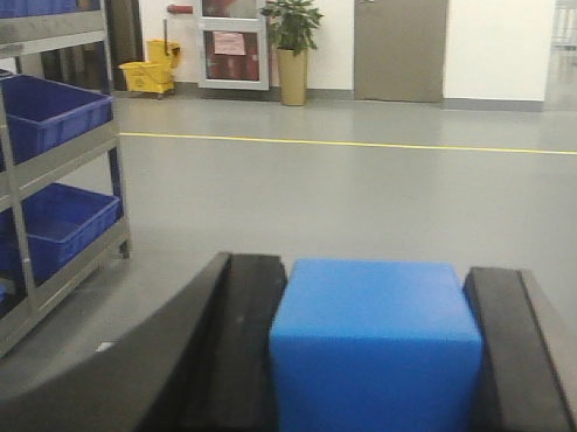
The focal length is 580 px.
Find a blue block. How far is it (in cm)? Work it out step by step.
Location: (377, 345)
Edges: (273, 371), (478, 371)
Apparent span = 478 − 273 = 205 px
True span ≈ 3.1 cm
Distance = focal length × true span / apparent span = 580 × 3.1 / 205 = 8.8 cm
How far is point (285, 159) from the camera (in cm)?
365.3
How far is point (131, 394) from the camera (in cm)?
7.0
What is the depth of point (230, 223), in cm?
268.1
